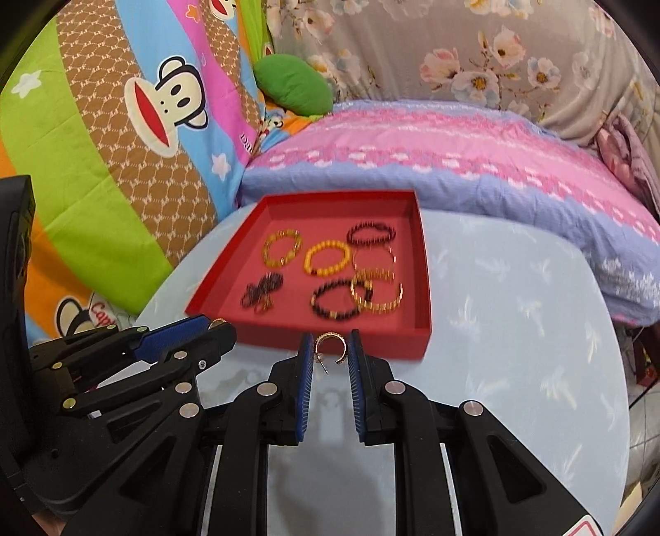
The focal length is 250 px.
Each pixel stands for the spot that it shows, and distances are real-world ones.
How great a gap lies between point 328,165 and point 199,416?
0.493 meters

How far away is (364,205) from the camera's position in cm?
37.4

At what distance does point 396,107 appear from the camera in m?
0.836

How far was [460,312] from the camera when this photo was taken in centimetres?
24.5

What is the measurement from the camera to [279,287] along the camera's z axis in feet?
1.018

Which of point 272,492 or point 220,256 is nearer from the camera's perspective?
point 272,492

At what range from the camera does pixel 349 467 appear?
0.161 metres

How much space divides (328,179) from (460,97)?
88.7cm

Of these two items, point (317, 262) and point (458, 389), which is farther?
point (317, 262)

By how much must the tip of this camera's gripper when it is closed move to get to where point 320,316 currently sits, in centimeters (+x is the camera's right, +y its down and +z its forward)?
(-1.3, 0.5, 14.2)

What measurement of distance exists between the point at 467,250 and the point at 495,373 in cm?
17.3

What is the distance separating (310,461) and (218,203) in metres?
0.461

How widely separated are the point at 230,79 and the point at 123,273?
517mm

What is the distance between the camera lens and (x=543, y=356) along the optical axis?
185mm

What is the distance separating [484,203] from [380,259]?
233 mm

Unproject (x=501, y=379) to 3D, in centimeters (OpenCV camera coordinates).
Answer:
(15.8, 9.4, 18.5)

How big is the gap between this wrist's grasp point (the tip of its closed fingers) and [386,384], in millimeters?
52

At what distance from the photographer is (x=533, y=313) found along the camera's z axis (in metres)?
0.221

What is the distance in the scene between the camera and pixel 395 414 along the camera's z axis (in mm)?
70

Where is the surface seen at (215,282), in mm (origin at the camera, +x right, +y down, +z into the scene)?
(-140, 6, 290)

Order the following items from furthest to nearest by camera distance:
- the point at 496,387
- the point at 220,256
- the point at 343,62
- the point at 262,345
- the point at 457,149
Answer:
the point at 343,62 > the point at 457,149 > the point at 220,256 > the point at 262,345 > the point at 496,387

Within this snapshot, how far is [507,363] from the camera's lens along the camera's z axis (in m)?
0.193

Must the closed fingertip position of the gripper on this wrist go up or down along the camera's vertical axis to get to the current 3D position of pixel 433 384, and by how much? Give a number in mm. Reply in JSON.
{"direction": "down", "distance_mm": 58}

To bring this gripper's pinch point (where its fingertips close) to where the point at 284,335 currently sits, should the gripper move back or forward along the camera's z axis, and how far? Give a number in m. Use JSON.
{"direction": "forward", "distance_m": 0.090}

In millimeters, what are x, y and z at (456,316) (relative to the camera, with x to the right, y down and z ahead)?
(130, 40, 243)

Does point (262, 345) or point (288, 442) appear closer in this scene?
point (288, 442)

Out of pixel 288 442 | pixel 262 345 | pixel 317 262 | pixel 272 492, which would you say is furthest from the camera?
pixel 317 262
